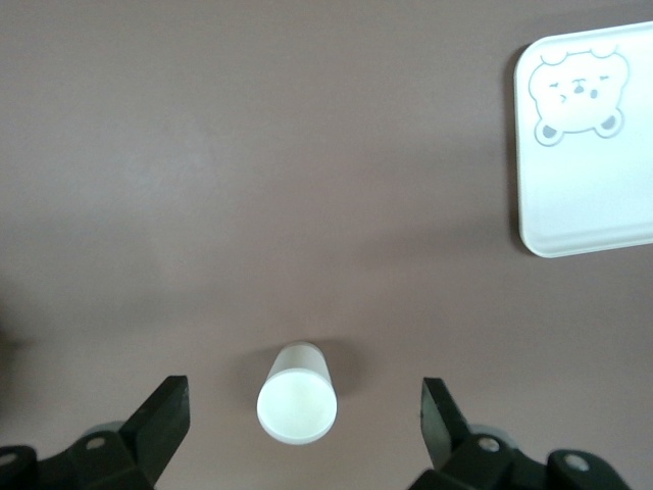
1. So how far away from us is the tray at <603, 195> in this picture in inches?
16.6 inches from the camera.
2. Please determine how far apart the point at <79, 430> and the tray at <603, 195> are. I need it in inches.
approx 25.8 inches
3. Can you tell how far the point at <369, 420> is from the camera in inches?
The point at <369, 420> sits about 18.7 inches away.
